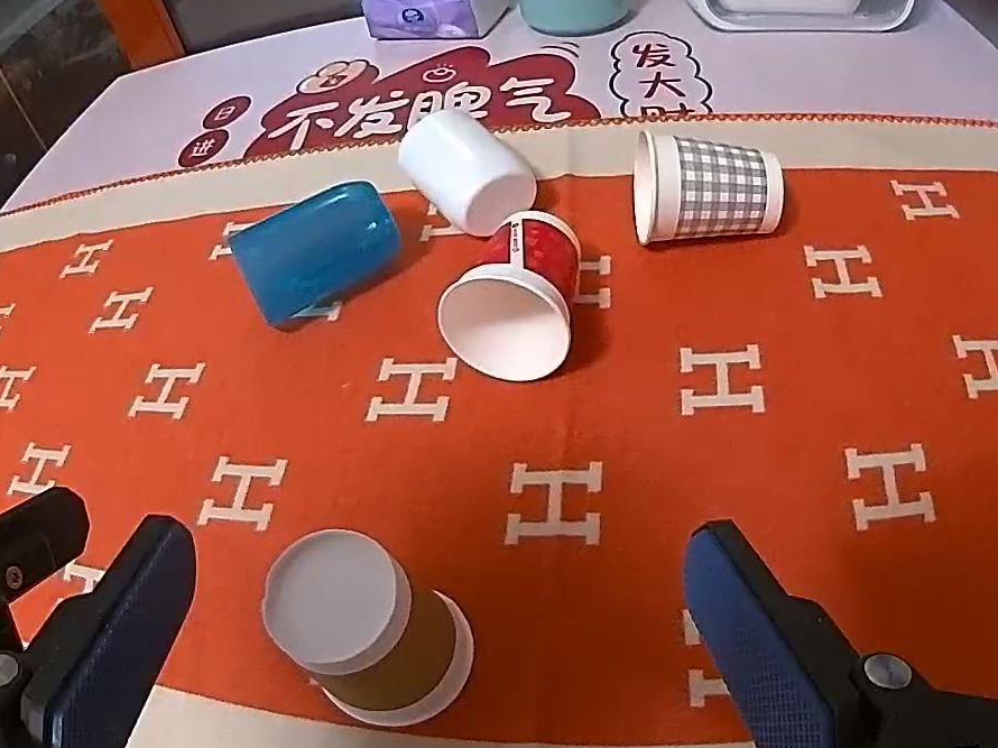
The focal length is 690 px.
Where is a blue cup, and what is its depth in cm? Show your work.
Pixel: (315, 249)
Edges: (247, 286), (393, 218)
Size in the image = √((393 - 247)² + (286 - 218)²) = 161 px
True size ≈ 10.4 cm
Distance from the camera = focal length · true size / size in the image = 690 · 10.4 / 161 = 44.6 cm
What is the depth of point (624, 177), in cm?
48.4
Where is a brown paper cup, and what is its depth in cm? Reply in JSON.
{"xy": [376, 640], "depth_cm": 22.7}
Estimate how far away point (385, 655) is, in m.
0.23
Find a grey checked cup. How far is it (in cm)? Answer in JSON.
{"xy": [707, 188], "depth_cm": 38.2}
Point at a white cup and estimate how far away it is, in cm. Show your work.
Pixel: (467, 169)
Edges: (431, 205), (498, 138)
Size in the image = √((498 - 431)² + (205 - 138)²) = 95 px
True size ≈ 6.5 cm
Distance from the camera = focal length · true size / size in the image = 690 · 6.5 / 95 = 47.2 cm
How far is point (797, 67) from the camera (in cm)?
54.3
